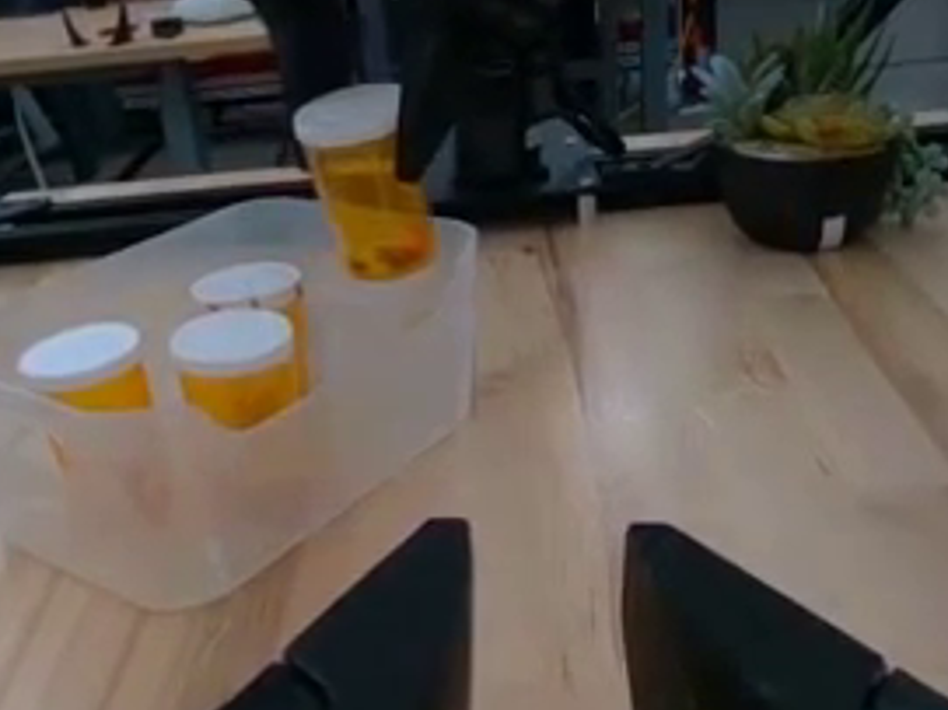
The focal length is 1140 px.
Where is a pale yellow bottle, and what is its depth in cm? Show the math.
Position in the image: (351, 120)
Endpoints: (341, 93), (388, 276)
Apparent size = sqrt((388 - 341)^2 + (276 - 93)^2) = 189 px
True size: about 7.7 cm
Depth = focal length * true size / apparent size = 1140 * 7.7 / 189 = 46.4 cm
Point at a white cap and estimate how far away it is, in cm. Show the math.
Position in the image: (225, 344)
Endpoints: (173, 350), (291, 336)
Apparent size = sqrt((291 - 173)^2 + (350 - 336)^2) = 119 px
True size: about 4.4 cm
Depth = focal length * true size / apparent size = 1140 * 4.4 / 119 = 42.2 cm
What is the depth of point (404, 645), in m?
0.078
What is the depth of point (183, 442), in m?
0.367
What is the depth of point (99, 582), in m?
0.407
